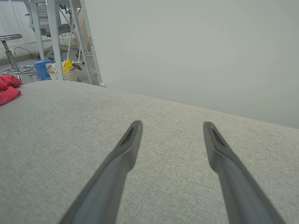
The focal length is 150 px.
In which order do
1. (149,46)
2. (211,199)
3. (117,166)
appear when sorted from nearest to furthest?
(117,166) → (211,199) → (149,46)

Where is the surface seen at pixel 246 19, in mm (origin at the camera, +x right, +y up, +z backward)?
(245, 237, -357)

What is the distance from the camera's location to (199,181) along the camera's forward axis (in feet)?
0.52

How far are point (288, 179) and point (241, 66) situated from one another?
351 millimetres

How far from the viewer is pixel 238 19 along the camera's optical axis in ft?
1.20

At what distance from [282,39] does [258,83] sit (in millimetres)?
123

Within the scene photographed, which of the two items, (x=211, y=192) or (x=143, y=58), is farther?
(x=143, y=58)

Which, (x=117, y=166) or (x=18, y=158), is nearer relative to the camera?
(x=117, y=166)

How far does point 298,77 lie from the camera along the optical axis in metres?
0.34

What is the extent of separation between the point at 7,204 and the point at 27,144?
9.3cm

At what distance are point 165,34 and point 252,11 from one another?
253mm

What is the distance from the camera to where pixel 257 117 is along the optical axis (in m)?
0.45

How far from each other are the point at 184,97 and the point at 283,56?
32.0 cm

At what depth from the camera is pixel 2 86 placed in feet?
1.27

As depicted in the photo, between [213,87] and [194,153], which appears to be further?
[213,87]

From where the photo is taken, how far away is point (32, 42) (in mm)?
2657

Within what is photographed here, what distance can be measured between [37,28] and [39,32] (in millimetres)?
41

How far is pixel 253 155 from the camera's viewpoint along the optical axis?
18.6 centimetres

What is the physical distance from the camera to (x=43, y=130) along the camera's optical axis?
0.26m

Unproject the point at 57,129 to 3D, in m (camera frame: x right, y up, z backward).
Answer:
(-0.145, -0.028, -0.258)

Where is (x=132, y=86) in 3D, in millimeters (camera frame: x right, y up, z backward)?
(-75, 117, -703)

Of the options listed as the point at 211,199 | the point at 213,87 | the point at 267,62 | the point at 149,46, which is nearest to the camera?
the point at 211,199

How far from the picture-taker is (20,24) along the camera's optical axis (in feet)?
8.28
